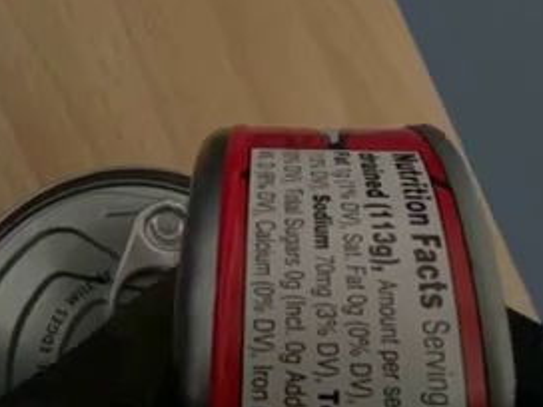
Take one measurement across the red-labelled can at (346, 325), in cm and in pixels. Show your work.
Actual span ≈ 3.5 cm
Edge pixels: (176, 325), (506, 325)
Span in pixels = 506 − 176 = 330 px
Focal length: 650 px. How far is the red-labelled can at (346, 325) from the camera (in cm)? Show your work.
Depth = focal length × actual span / span in pixels = 650 × 3.5 / 330 = 6.9 cm
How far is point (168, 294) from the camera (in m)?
0.087
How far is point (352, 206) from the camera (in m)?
0.078
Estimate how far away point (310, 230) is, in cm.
7.5
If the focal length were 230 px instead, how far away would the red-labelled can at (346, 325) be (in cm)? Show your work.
Depth = focal length × actual span / span in pixels = 230 × 3.5 / 330 = 2.4 cm
